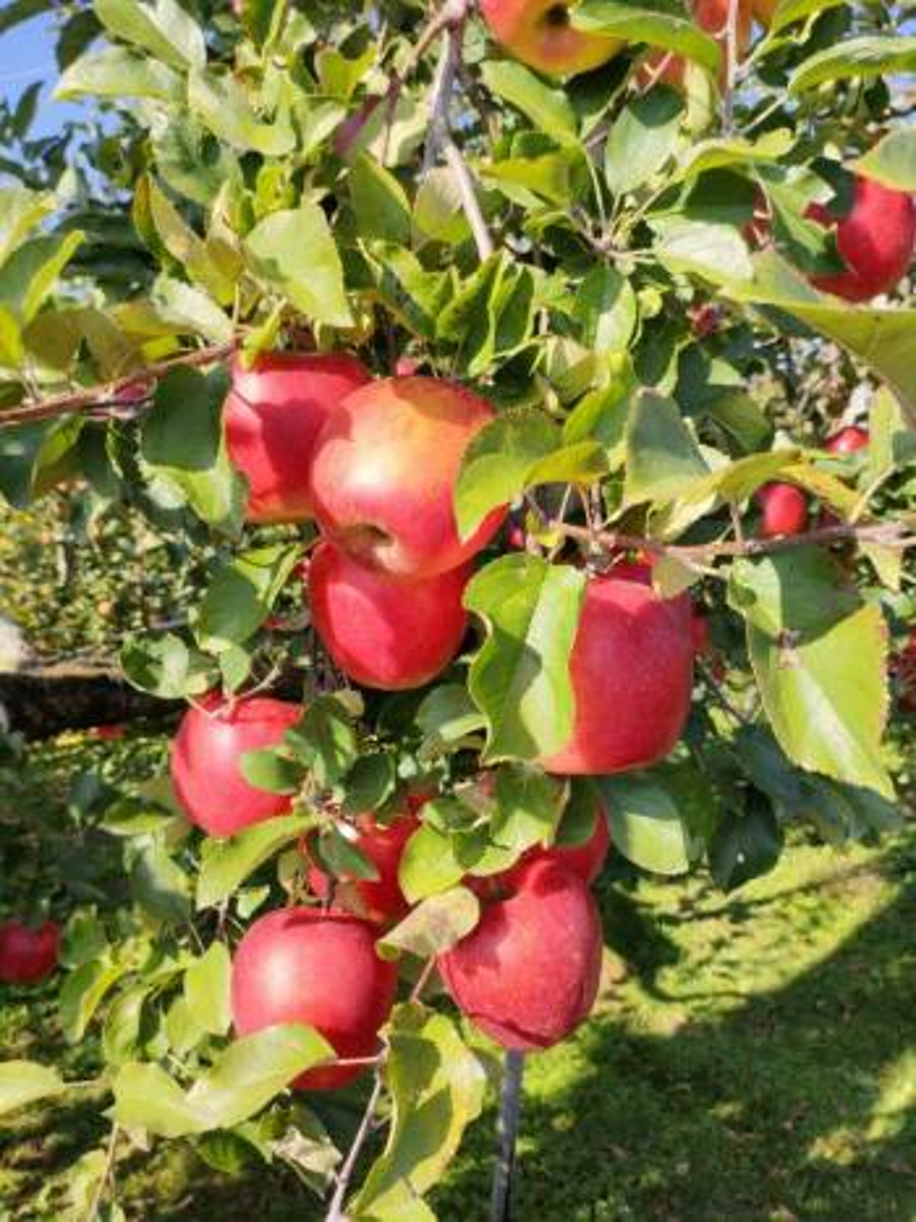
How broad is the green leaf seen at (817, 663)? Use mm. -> 50 millimetres
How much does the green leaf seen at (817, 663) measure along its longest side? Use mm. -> 94 millimetres
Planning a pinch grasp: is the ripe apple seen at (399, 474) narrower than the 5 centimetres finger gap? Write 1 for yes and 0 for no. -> 0
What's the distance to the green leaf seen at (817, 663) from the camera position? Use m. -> 0.721 metres
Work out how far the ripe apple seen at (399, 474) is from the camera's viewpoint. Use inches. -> 29.6 inches
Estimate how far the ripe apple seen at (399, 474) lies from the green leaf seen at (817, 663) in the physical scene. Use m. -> 0.178 metres
